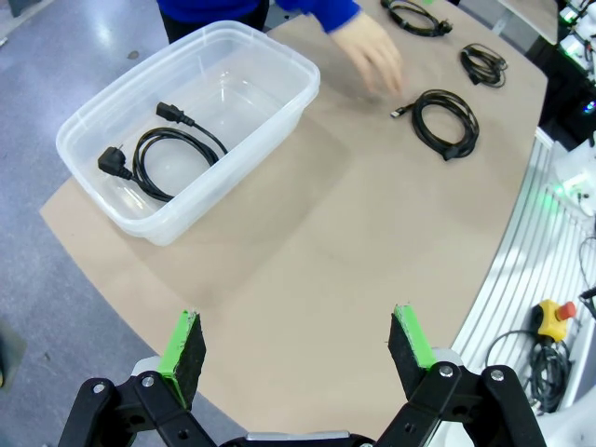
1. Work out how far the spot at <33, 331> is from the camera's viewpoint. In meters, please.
Depth: 1.079 meters.
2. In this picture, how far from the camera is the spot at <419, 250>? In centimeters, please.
The depth is 48.1 centimeters.
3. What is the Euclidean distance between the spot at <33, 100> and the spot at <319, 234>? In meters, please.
I get 2.103 meters.
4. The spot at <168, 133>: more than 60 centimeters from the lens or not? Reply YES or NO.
NO.
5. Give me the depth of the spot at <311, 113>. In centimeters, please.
Around 54.8 centimeters.
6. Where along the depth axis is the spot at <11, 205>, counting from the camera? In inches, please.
Its depth is about 49.7 inches.
